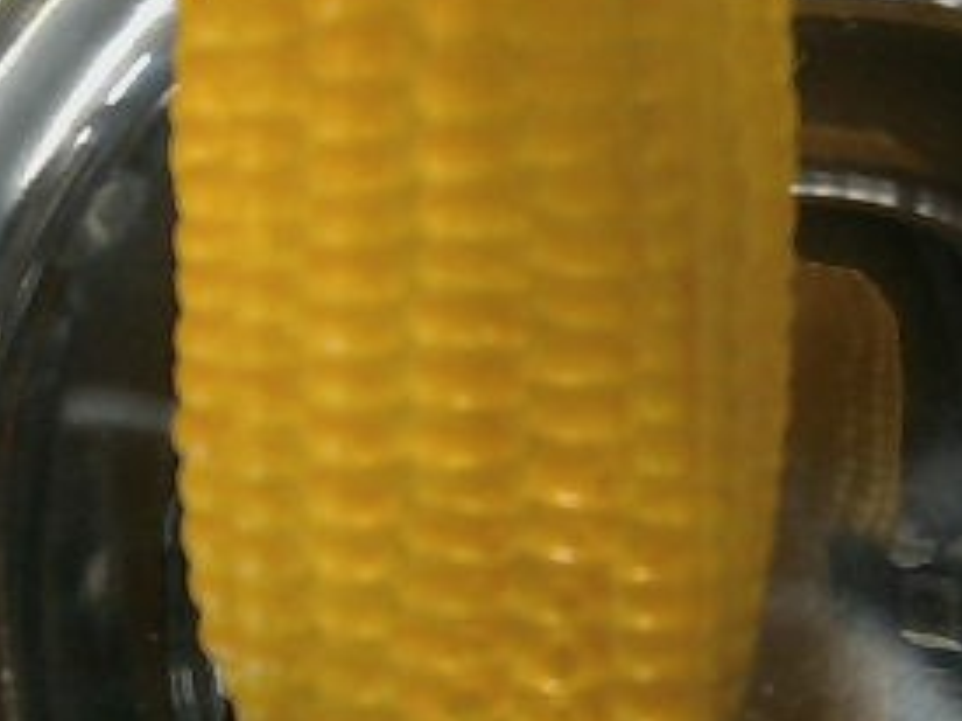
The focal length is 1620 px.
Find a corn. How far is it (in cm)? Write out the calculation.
Pixel: (484, 92)
Opposite edges: (176, 374), (785, 374)
Apparent span = 785 - 176 = 609 px
Actual span ≈ 5.1 cm
Depth = focal length * actual span / apparent span = 1620 * 5.1 / 609 = 13.6 cm
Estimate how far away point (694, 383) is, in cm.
12.9
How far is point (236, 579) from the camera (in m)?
0.134
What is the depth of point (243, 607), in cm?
13.4
